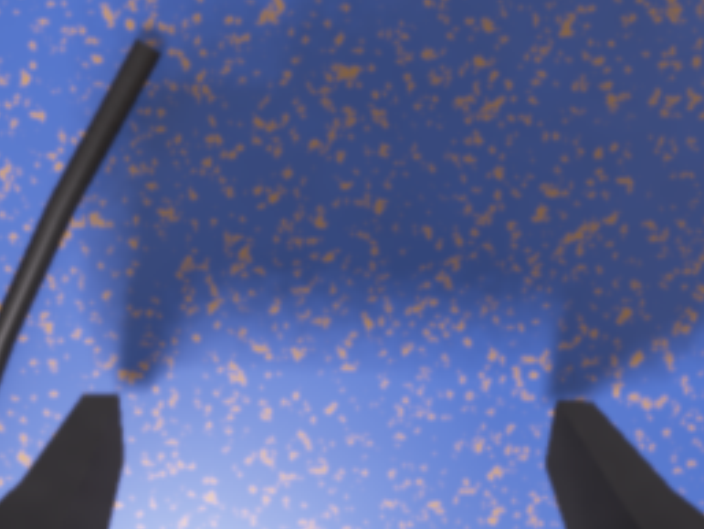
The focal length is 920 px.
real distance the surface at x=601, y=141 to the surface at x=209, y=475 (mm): 108
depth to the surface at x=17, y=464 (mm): 194
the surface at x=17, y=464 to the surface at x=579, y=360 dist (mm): 123
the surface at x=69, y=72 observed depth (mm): 186
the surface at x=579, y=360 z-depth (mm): 197
